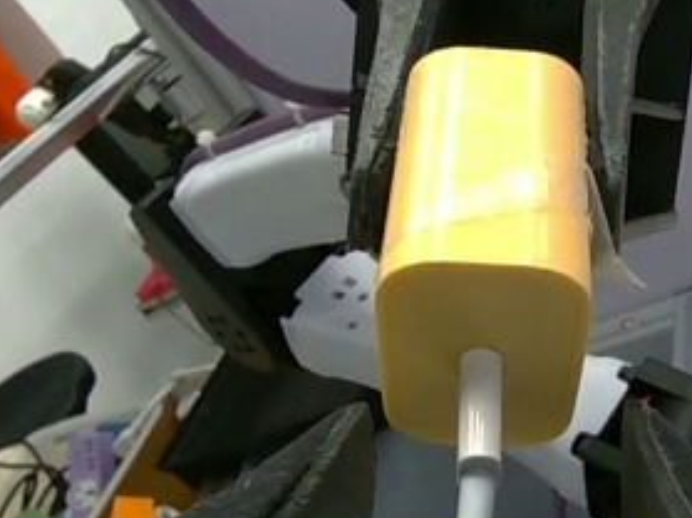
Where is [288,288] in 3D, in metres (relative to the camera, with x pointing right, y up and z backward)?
(-0.030, -0.017, -0.557)

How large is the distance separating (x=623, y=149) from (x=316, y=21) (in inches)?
22.45

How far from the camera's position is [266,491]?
107 millimetres

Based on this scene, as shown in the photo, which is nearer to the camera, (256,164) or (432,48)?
(432,48)

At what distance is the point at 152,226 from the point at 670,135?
0.37m

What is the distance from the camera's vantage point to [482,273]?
4.58 inches

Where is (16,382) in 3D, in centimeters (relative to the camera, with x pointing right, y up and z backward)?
(-58.9, -22.8, -189.5)

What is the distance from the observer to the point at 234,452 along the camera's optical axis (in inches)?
37.30

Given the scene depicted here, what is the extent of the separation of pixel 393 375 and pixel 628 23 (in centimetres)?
7.5

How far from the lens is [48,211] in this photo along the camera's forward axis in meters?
2.64

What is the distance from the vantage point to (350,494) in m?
0.13

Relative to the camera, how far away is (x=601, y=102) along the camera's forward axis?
15.1 centimetres

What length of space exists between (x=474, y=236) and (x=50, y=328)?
2.47 m

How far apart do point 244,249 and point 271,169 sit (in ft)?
0.23

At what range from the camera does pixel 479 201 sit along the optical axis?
11.9 cm

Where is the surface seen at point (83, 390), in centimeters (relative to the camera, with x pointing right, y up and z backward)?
(-44.2, -22.8, -177.0)

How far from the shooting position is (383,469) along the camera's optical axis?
0.81 metres

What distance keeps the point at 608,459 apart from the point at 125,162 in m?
1.10

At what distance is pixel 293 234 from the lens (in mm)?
471
